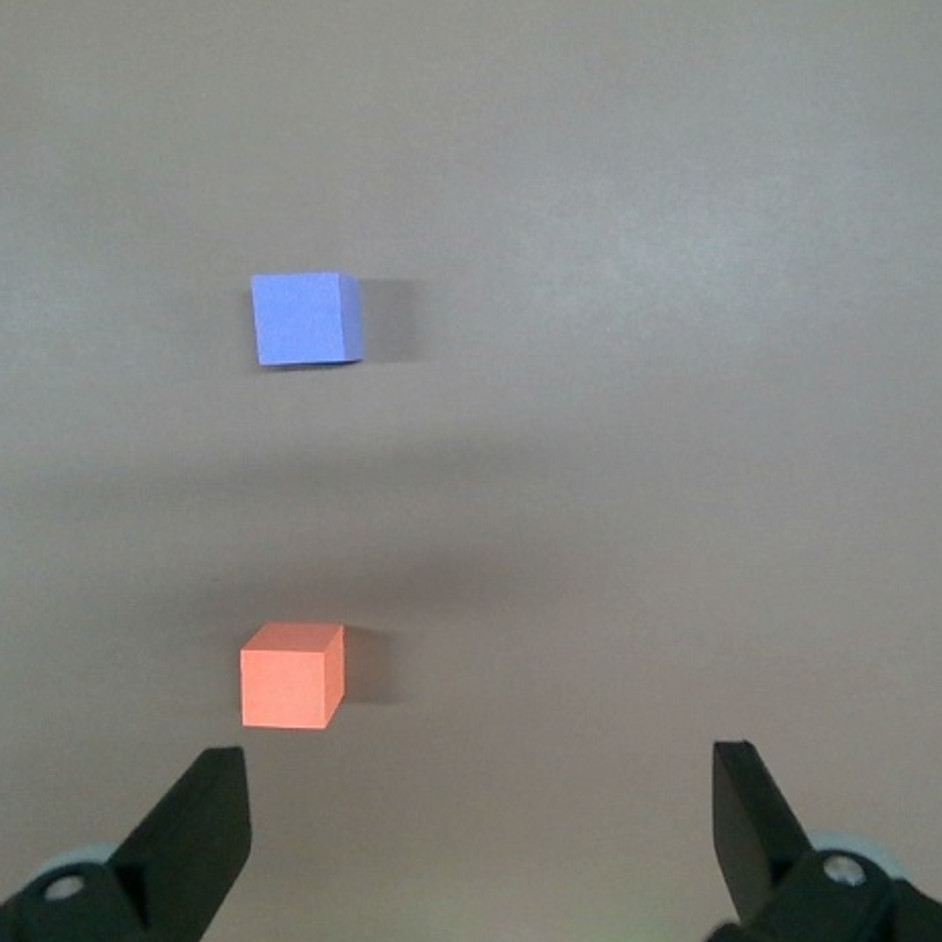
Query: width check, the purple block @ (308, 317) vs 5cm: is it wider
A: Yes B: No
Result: A
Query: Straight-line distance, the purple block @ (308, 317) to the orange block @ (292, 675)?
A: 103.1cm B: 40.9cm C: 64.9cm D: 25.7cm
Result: D
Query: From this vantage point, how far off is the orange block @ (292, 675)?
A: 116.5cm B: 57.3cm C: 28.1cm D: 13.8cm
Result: B
